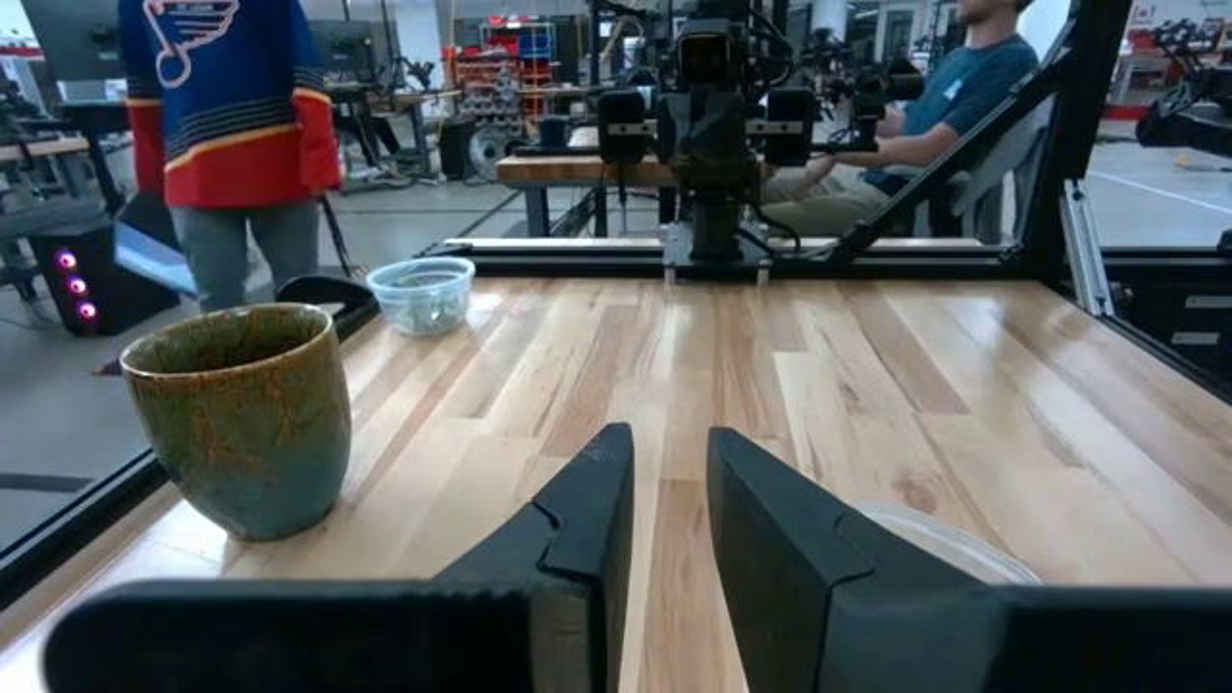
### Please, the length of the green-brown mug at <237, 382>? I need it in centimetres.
Approx. 13.4 centimetres.

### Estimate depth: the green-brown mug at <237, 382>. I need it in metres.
Approx. 0.289 metres.

